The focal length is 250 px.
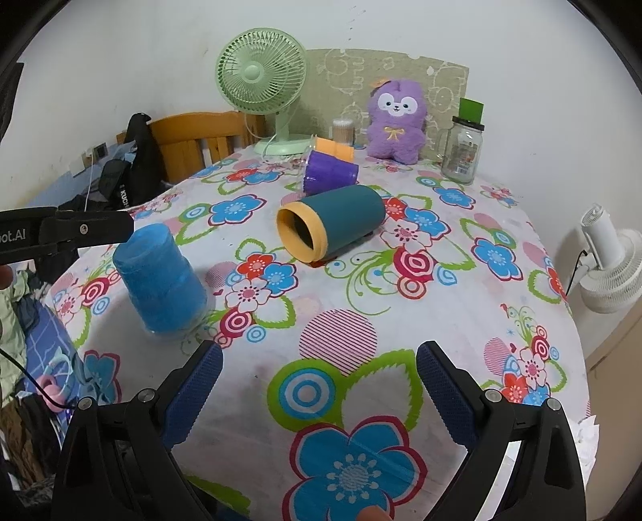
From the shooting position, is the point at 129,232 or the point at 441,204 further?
the point at 441,204

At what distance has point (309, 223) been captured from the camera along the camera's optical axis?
208 millimetres

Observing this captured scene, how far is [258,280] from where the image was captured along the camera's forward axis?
0.23 m

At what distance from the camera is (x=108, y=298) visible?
208mm

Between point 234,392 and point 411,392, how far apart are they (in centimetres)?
12.3

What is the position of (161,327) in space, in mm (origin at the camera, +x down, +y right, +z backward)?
(42, -125, -164)

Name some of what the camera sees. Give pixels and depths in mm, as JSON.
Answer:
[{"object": "purple cup", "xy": [329, 172], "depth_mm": 317}, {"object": "orange cup", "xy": [335, 149], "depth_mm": 391}]

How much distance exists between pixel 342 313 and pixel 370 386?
6.7 centimetres

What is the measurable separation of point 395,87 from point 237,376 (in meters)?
0.63

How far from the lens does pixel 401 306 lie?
207 mm

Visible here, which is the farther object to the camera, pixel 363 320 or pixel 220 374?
pixel 363 320

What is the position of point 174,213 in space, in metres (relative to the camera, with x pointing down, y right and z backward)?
(-0.100, -0.235, -0.343)

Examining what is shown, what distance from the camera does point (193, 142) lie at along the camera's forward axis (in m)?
0.75

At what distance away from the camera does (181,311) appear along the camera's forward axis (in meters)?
0.17

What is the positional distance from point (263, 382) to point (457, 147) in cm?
52.2

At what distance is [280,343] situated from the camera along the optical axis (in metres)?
0.18

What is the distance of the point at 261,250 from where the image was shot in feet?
0.87

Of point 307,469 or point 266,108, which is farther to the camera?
point 266,108
